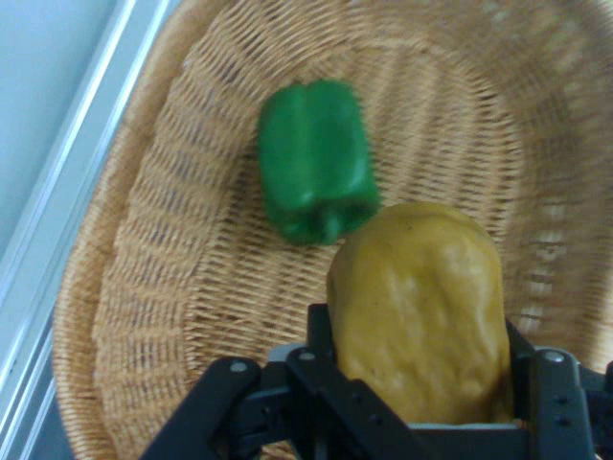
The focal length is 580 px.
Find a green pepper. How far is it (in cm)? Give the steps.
Position in the image: (318, 177)
Edges: (296, 84), (331, 243)
Span in pixels = √((331 - 296)² + (243 - 84)²) = 163 px
Real span ≈ 8.8 cm
Distance from the camera = focal length · real span / span in pixels = 580 · 8.8 / 163 = 31.3 cm
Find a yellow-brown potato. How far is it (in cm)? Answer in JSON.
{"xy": [416, 280], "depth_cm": 14.5}
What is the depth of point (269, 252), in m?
0.340
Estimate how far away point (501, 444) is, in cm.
10.8
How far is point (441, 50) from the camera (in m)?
0.364
